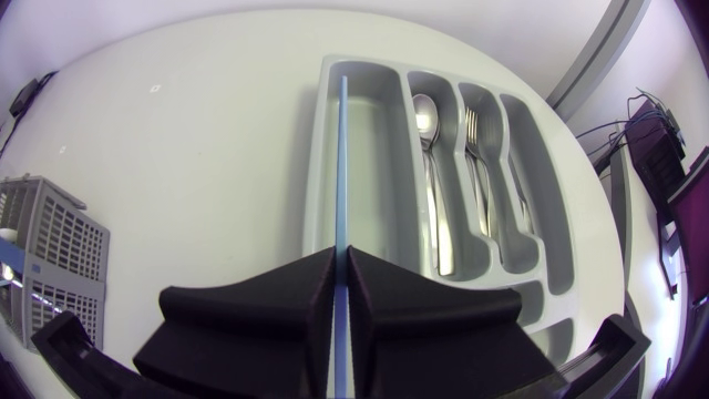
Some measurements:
1. Between pixel column 291, row 96 and the organizer at column 382, row 177, which is at greater depth?
Pixel column 291, row 96.
2. Distance of the spoon at column 423, row 109 from camera < 6 in? Yes or no?
No.
3. Please tell me the depth of pixel column 427, row 99 as seen from the camera. I need it in inches.
10.9 in.
4. Is pixel column 482, row 13 at a shallower depth than pixel column 320, row 144? Yes or no?
No.
